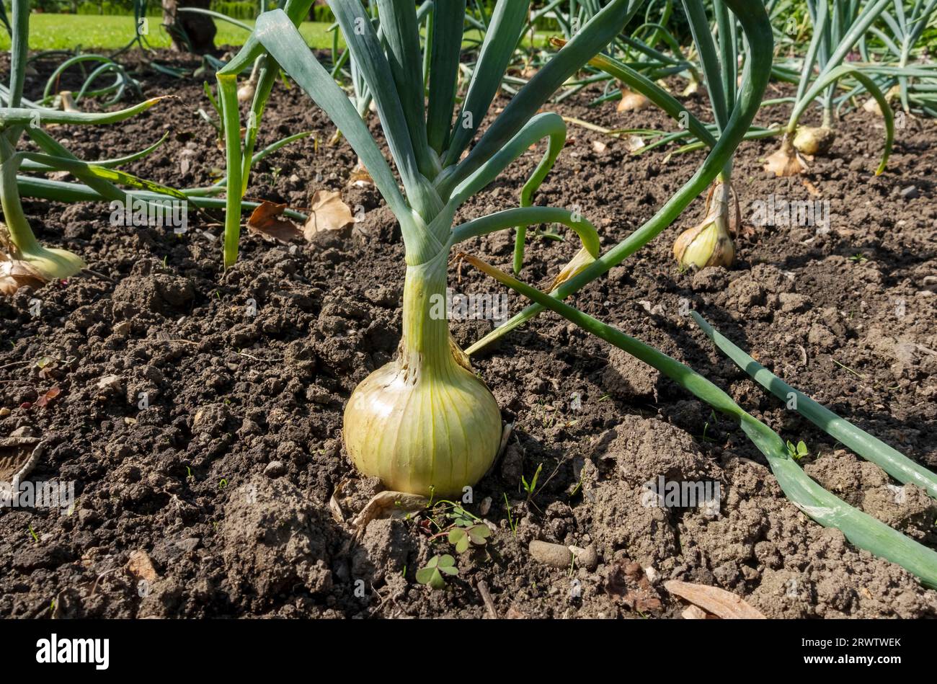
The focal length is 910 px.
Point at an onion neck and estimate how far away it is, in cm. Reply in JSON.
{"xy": [425, 321], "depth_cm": 49.0}
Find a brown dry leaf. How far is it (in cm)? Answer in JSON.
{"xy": [714, 600], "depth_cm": 47.5}
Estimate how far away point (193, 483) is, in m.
0.531
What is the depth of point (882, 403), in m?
0.619
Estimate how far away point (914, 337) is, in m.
0.680
